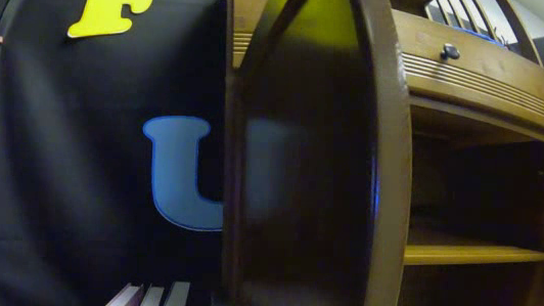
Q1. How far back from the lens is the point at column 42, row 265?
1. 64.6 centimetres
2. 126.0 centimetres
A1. 1

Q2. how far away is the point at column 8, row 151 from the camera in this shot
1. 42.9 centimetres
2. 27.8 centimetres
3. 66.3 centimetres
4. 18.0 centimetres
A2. 3

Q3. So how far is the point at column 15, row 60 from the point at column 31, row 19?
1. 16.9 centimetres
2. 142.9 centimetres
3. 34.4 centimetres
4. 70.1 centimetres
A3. 1

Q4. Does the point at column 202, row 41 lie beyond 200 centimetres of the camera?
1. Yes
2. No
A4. 2

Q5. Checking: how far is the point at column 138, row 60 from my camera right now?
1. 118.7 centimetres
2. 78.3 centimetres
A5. 2

